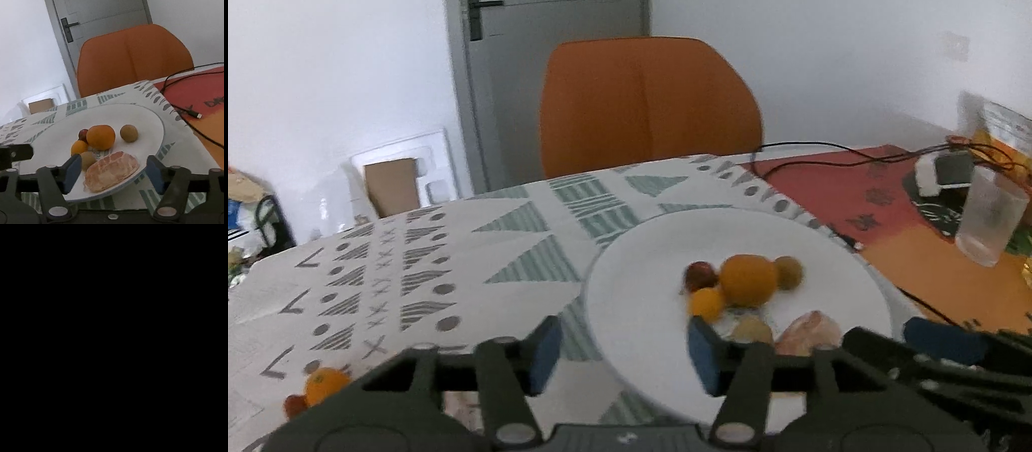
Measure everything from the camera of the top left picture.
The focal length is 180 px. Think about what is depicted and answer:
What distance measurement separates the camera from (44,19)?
146.4 cm

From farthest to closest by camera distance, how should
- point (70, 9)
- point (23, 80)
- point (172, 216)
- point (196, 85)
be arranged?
1. point (23, 80)
2. point (70, 9)
3. point (196, 85)
4. point (172, 216)

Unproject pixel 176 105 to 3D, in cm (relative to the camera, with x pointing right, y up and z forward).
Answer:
(13.1, 1.3, 36.0)

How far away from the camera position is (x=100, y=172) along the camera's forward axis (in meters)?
0.21

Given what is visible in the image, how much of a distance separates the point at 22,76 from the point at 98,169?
171.4cm

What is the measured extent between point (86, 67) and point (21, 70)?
1211mm

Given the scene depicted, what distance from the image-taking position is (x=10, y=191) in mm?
64

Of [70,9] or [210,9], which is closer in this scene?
[210,9]

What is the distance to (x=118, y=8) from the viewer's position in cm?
150.8

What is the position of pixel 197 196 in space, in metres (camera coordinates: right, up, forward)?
(0.087, -0.085, 0.159)

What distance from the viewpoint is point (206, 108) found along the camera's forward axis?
1.041ft

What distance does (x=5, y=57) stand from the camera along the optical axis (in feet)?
5.05

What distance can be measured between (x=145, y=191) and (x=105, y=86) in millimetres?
571

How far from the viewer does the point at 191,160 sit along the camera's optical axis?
0.653 ft

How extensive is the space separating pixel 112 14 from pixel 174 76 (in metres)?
1.29

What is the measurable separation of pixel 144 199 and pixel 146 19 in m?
1.72

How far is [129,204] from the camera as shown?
0.597 feet

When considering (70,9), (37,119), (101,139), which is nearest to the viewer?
(101,139)

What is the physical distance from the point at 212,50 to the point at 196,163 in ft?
3.08

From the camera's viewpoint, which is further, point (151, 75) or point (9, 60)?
point (9, 60)

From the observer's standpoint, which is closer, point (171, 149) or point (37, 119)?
point (171, 149)

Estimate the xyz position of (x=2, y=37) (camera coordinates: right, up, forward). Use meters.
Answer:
(-1.060, 0.722, 1.457)

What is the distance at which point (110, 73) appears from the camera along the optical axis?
73.9 centimetres
